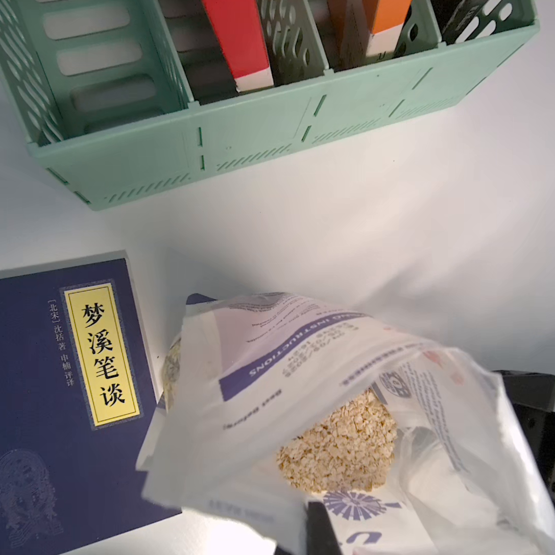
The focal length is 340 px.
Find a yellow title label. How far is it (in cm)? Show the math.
Pixel: (90, 303)
Edges: (87, 287), (117, 420)
Size in pixels = sqrt((117 - 87)**2 + (420 - 287)**2) = 136 px
True size ~ 9.2 cm
Distance from the camera = focal length * true size / size in pixels = 340 * 9.2 / 136 = 23.0 cm
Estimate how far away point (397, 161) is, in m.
0.307
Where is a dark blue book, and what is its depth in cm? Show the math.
Pixel: (32, 339)
Edges: (16, 271), (87, 544)
Size in pixels = sqrt((87 - 16)**2 + (544 - 271)**2) = 282 px
True size ~ 18.9 cm
Distance from the camera = focal length * true size / size in pixels = 340 * 18.9 / 282 = 22.8 cm
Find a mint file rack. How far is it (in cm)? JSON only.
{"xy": [121, 133], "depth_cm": 16.9}
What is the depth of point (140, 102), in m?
0.249
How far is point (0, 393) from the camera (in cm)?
23.3
